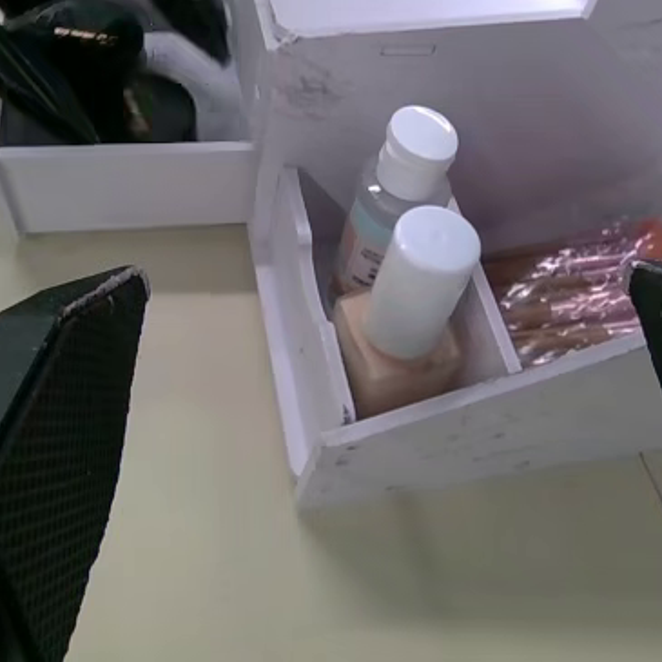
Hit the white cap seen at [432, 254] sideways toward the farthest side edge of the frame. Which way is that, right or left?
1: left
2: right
1
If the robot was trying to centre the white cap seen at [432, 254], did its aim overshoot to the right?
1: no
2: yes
1
